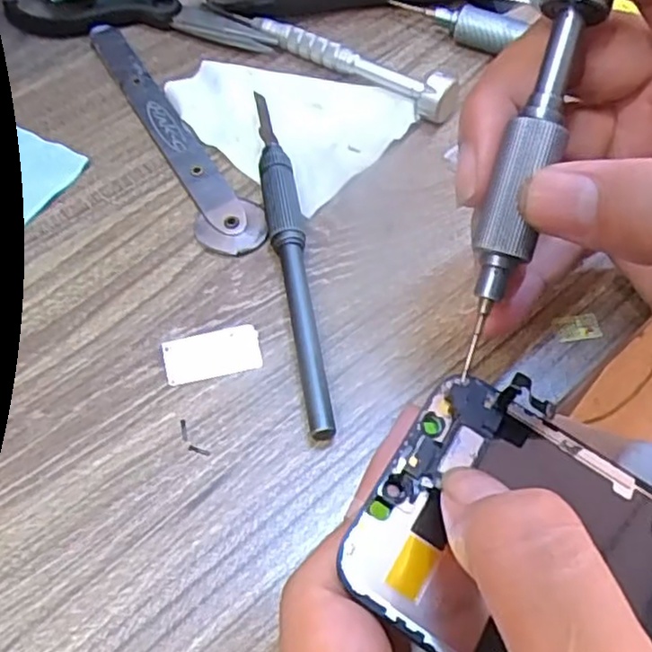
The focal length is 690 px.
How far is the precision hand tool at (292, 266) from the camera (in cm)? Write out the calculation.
Edge pixels: (262, 95), (325, 440)
Real size across the view ≈ 12.6 cm
Size in the image = √((325 − 262)² + (440 − 95)²) = 351 px
Depth = focal length × real size / size in the image = 690 × 12.6 / 351 = 24.8 cm
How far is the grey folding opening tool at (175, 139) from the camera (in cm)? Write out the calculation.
Edge pixels: (90, 35), (259, 247)
Real size across the view ≈ 11.2 cm
Size in the image = √((259 − 90)² + (247 − 35)²) = 271 px
Depth = focal length × real size / size in the image = 690 × 11.2 / 271 = 28.5 cm
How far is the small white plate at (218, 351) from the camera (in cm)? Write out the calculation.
Edge pixels: (164, 366), (259, 344)
Real size across the view ≈ 3.2 cm
Size in the image = √((259 − 164)² + (366 − 344)²) = 98 px
Depth = focal length × real size / size in the image = 690 × 3.2 / 98 = 22.5 cm
